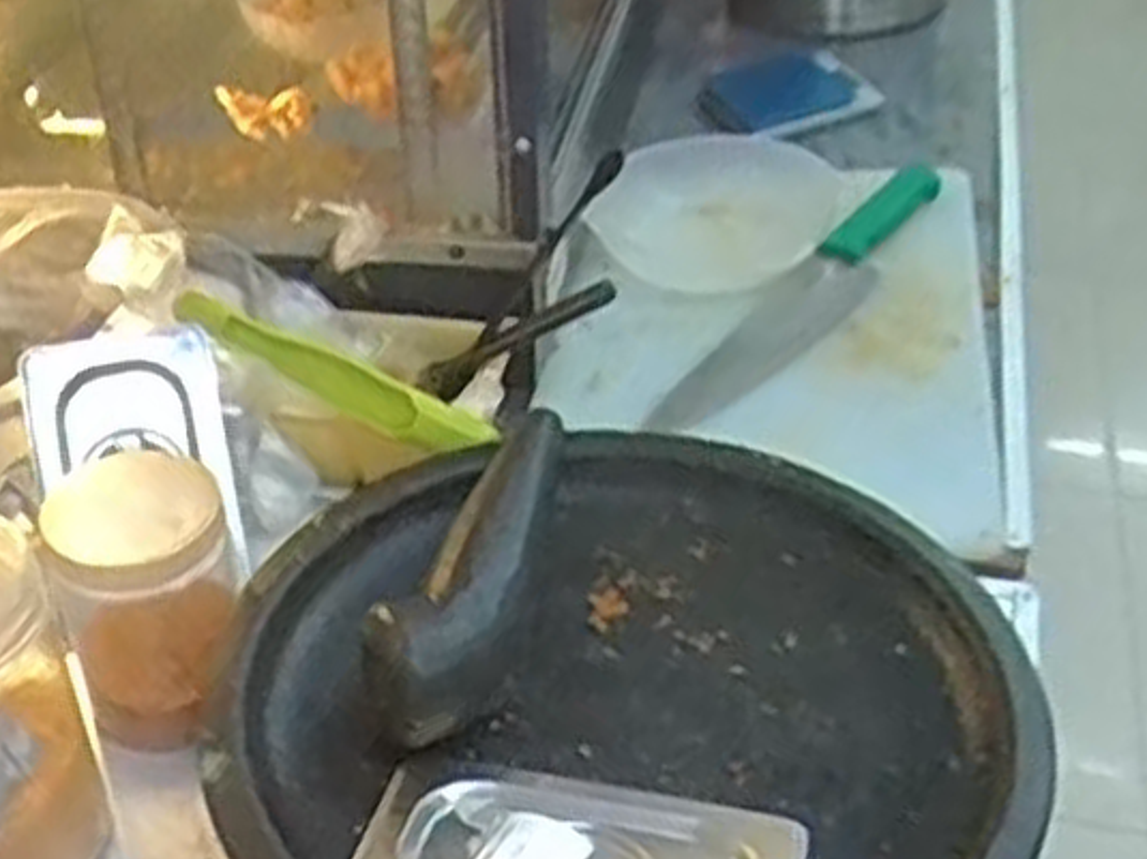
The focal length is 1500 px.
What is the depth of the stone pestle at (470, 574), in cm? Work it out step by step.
Opposite edges: (521, 418), (433, 745)
Actual span ≈ 17.2 cm
Span in the image = √((521 − 433)² + (745 − 418)²) = 339 px
Depth = focal length × actual span ÷ span in the image = 1500 × 17.2 ÷ 339 = 76.1 cm
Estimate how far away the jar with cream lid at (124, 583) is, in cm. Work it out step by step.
Opposite edges: (112, 453), (185, 747)
Actual span ≈ 15.5 cm
Span in the image = √((185 − 112)² + (747 − 453)²) = 303 px
Depth = focal length × actual span ÷ span in the image = 1500 × 15.5 ÷ 303 = 76.7 cm
